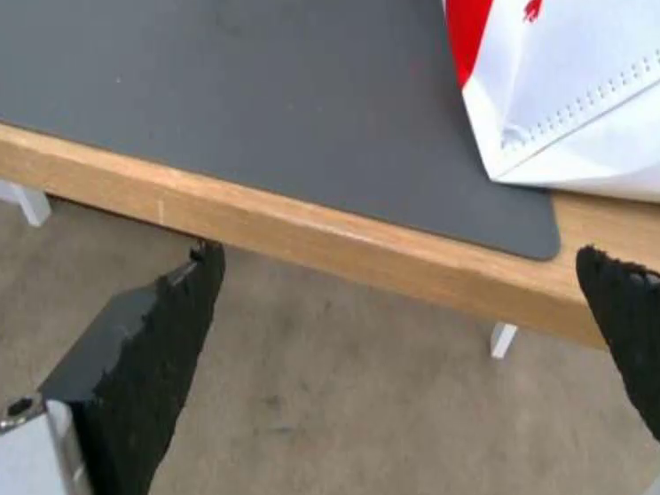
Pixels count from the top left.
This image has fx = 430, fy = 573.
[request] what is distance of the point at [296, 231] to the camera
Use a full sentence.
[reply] From the lens, the point at [296, 231] is about 20.9 cm away.
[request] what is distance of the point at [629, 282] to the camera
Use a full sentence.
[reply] From the lens, the point at [629, 282] is about 10.1 cm away.
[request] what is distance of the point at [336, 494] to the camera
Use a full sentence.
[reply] From the lens, the point at [336, 494] is about 87.7 cm away.
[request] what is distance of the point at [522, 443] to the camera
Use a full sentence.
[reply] From the lens, the point at [522, 443] is about 96.5 cm away.
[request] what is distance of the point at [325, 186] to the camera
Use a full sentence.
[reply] From the lens, the point at [325, 186] is about 22.0 cm away.
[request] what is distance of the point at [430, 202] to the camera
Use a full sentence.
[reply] From the lens, the point at [430, 202] is about 21.5 cm away.
